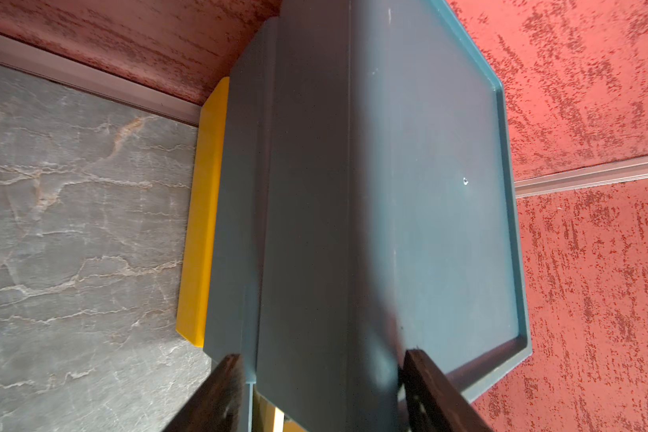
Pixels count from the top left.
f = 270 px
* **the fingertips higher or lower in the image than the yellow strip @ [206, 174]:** lower
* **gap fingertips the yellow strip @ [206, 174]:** 18 cm
